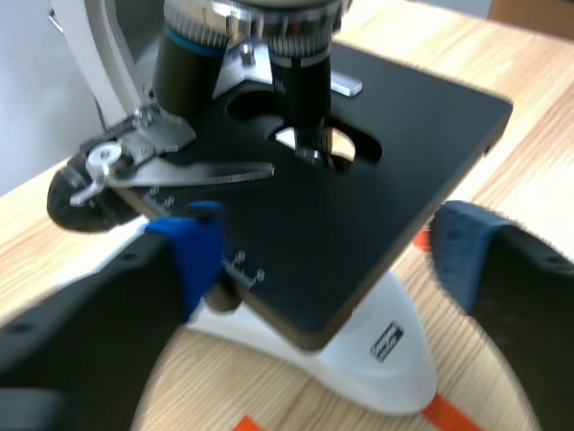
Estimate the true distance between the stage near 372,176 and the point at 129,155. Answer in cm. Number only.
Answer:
9.9
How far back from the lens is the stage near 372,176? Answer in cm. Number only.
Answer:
14.1
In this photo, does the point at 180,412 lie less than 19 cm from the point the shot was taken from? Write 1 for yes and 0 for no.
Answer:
0
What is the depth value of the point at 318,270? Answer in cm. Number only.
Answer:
11.8
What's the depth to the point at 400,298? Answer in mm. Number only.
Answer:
242
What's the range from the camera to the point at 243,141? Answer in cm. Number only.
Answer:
16.2
